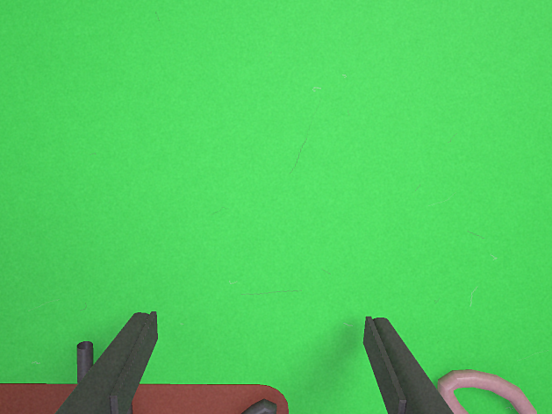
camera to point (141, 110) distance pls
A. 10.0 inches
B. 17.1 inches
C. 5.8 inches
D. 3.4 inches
C.
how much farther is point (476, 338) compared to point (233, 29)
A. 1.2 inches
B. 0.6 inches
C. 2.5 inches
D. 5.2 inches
A.
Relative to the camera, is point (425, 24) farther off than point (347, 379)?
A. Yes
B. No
B.
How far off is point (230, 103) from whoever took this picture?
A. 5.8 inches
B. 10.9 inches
A.
